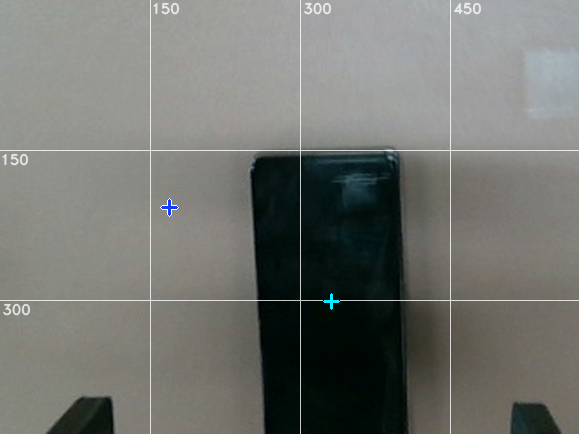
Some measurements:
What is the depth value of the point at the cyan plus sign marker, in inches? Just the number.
12.8
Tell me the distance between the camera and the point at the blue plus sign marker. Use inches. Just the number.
13.5
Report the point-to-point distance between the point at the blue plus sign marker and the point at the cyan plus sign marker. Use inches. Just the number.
3.7
